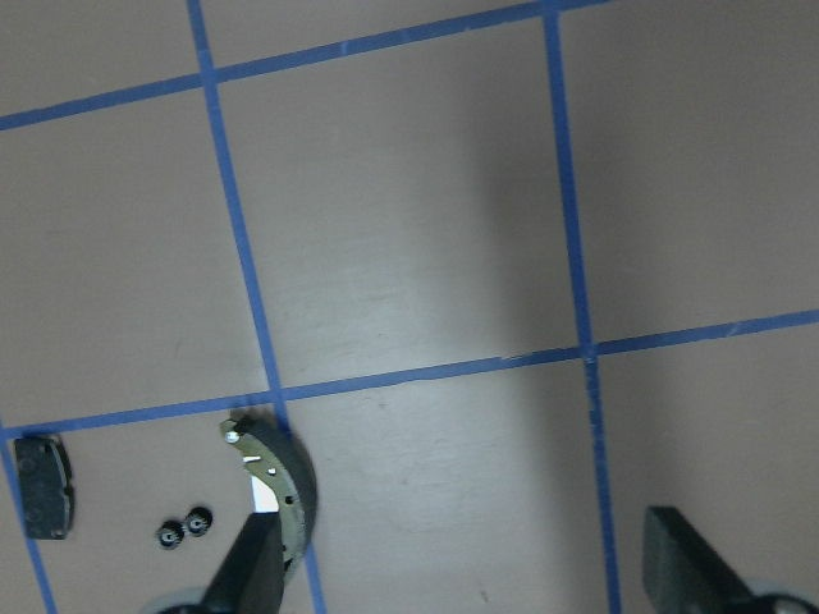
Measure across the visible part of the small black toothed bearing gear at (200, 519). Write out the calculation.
True span ≈ 2.4 cm
Edge pixels: (188, 532), (209, 510)
Span in the image = √((209 - 188)² + (532 - 510)²) = 30 px
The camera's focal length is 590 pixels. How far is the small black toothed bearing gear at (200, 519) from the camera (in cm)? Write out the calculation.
Depth = focal length × true span / span in the image = 590 × 2.4 / 30 = 47.2 cm
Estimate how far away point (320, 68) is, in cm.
41.4
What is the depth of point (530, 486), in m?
0.462
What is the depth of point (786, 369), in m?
0.429
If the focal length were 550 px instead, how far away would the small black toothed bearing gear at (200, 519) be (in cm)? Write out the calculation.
Depth = focal length × true span / span in the image = 550 × 2.4 / 30 = 44.0 cm
